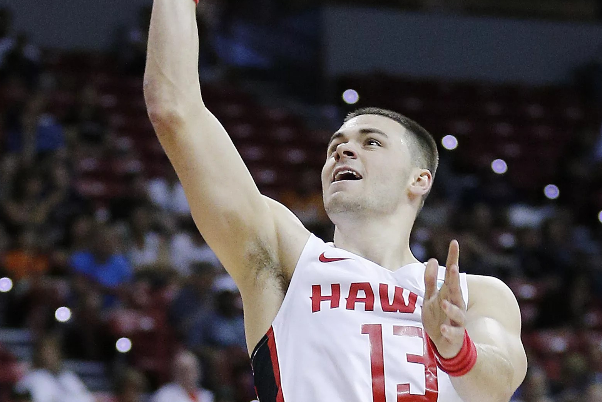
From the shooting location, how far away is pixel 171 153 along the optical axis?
7.18 metres

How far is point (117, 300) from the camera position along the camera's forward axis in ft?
75.6

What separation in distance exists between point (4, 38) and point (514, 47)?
35.2ft

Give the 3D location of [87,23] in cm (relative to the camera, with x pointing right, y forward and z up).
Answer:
(-309, 3562, 257)

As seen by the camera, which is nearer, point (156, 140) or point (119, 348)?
point (119, 348)

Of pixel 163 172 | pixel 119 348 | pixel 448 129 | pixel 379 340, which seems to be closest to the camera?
pixel 379 340

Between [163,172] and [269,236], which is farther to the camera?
[163,172]

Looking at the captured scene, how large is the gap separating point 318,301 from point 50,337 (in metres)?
13.8

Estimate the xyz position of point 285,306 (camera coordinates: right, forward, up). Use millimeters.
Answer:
(-45, 7263, -313)

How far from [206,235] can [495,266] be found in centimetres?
1963

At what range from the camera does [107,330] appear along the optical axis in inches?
889

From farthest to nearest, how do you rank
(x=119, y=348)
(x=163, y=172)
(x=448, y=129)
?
1. (x=448, y=129)
2. (x=163, y=172)
3. (x=119, y=348)

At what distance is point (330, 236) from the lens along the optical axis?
25.9 metres

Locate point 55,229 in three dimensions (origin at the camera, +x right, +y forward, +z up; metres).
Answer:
(-2.43, 24.31, -0.28)

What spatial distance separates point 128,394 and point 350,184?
12527 millimetres

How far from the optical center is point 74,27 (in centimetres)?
3549

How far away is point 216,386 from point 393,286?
13.5 metres

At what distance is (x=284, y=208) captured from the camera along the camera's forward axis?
778cm

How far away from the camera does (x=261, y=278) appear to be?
7.39 meters

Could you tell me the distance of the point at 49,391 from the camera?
20083mm

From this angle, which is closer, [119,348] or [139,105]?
[119,348]

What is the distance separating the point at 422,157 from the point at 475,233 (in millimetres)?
19648

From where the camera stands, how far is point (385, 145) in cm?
803
